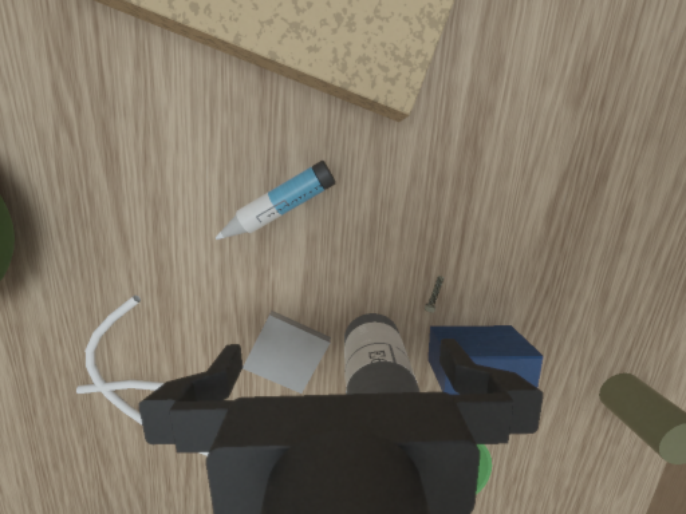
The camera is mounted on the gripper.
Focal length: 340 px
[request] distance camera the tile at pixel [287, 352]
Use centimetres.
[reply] Estimated at 25.5 cm.
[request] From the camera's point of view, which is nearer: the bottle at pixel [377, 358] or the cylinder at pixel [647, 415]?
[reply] The bottle, it seems.
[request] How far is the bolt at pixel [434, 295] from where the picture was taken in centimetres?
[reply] It's roughly 24.7 cm from the lens.
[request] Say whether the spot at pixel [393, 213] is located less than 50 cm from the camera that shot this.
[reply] yes
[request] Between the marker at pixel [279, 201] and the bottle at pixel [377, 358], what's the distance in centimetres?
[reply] Straight line: 11.3 cm.
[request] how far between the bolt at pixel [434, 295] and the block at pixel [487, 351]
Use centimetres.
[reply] Best guess: 5.0 cm.
